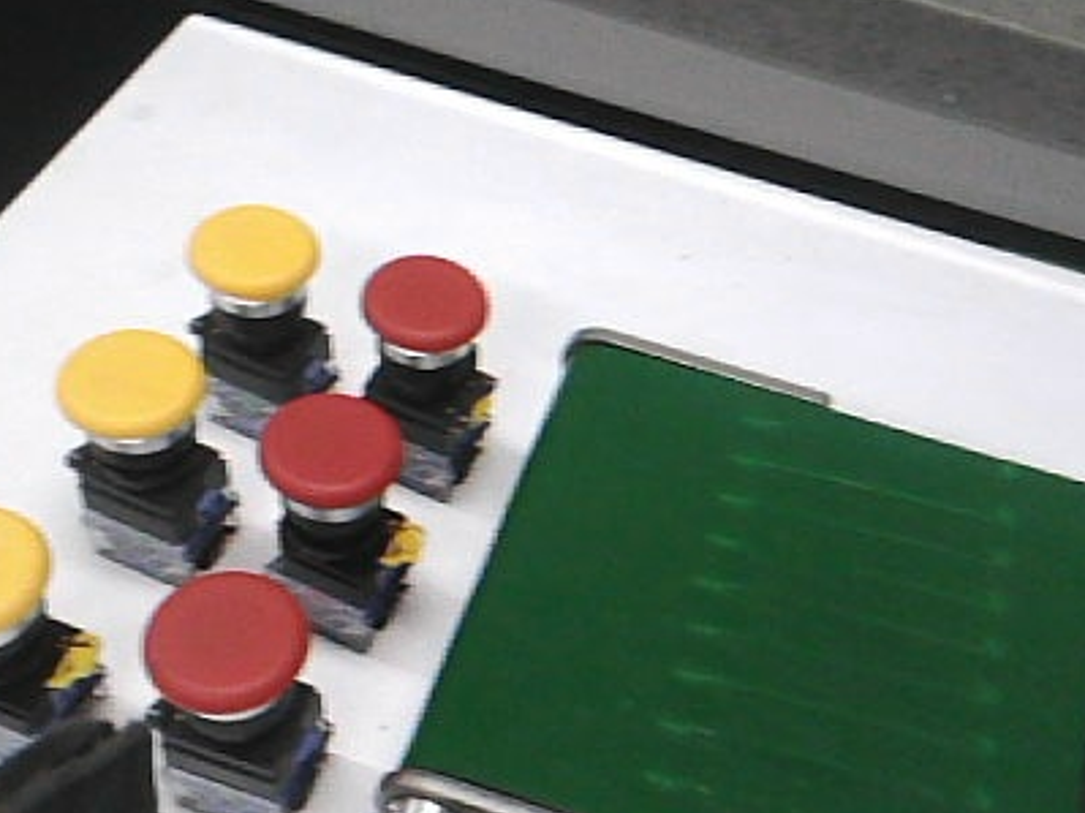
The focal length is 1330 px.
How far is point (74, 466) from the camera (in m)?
0.38
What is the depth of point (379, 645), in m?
0.40
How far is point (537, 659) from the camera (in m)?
0.33
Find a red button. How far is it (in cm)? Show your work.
Pixel: (227, 640)
Endpoints: (145, 643), (308, 643)
Apparent span = 308 - 145 = 163 px
Physical span ≈ 3.7 cm
Distance = focal length × physical span / apparent span = 1330 × 3.7 / 163 = 30.2 cm
